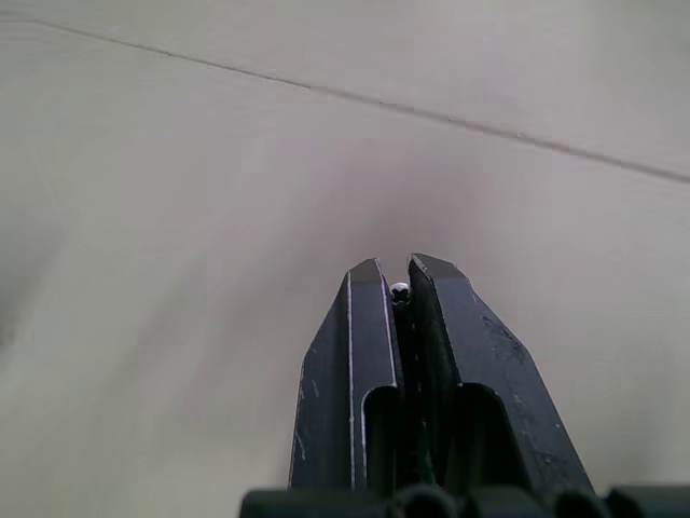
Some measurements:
**Question:** How much distance lies between the surface at 12,314 and the small screw near 400,292, point to point? (Unit: centimeters) No need to be exact. Return JSON.
**Answer:** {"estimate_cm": 13}

**Question:** How much distance lies between the surface at 544,395 and the surface at 490,344, point to point? (Unit: centimeters) No need to be exact. Return JSON.
**Answer:** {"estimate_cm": 1}

**Question:** How much distance lies between the surface at 542,150 and the surface at 171,277, point to point? (Unit: centimeters) No need to be exact. Return JSON.
**Answer:** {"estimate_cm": 14}

**Question:** Could you estimate how much farther the surface at 171,277 is from the camera than the surface at 544,395? (Unit: centimeters) No need to be exact. Return JSON.
**Answer:** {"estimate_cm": 7}

**Question:** Need the farther of the small screw near 400,292 and the surface at 542,150 from the camera. Return JSON.
**Answer:** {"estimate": "surface at 542,150"}

